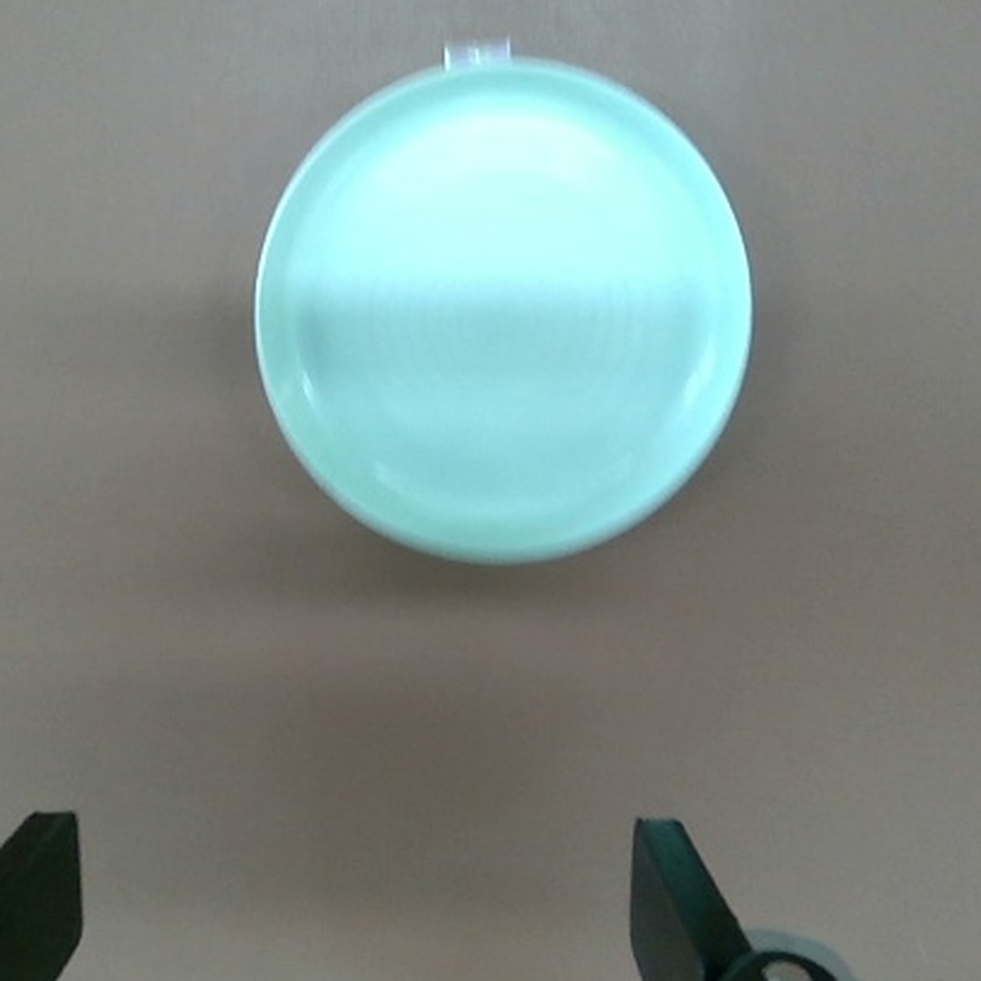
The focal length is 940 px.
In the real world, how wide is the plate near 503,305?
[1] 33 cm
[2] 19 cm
[2] 19 cm
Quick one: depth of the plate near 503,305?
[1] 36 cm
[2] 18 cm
[1] 36 cm
